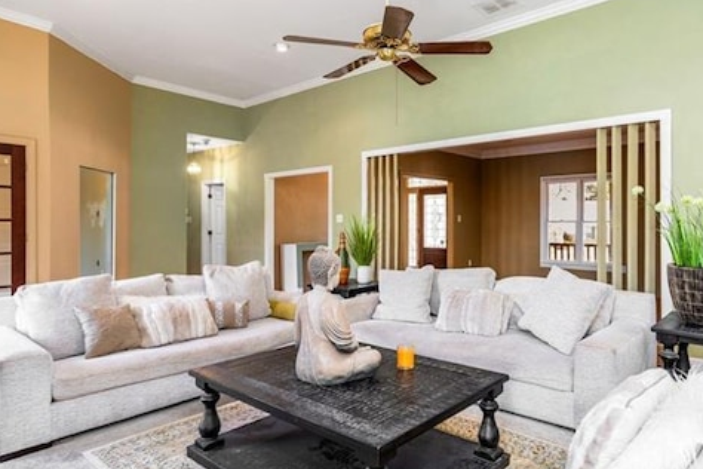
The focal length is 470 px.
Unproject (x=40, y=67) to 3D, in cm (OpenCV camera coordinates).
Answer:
(-320, -174, 518)

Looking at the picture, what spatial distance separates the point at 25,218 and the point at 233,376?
3926 mm

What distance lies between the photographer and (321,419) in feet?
6.48

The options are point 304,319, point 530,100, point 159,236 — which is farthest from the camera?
point 159,236

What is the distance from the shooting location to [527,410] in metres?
2.93

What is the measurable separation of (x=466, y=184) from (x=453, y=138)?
3.40m

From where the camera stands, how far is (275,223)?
25.2 ft

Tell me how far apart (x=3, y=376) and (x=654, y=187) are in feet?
15.5

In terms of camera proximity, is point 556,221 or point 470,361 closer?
point 470,361

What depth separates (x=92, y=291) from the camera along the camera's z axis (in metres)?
3.35

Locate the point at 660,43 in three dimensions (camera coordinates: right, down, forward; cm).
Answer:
(256, -158, 363)

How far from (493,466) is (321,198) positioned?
20.8 feet

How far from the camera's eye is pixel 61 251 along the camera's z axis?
17.9ft

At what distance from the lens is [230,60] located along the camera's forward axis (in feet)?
19.6

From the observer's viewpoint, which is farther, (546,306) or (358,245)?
(358,245)

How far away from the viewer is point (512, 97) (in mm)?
4541

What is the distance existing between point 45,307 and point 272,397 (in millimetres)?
1868

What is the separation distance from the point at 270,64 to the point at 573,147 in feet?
16.2

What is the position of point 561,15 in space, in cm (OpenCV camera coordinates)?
(196, -204, 417)

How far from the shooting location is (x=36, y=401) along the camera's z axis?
275cm

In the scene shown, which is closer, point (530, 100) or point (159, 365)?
point (159, 365)

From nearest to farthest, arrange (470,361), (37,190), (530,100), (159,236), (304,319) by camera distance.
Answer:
(304,319) → (470,361) → (530,100) → (37,190) → (159,236)

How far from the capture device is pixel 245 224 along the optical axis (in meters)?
8.07
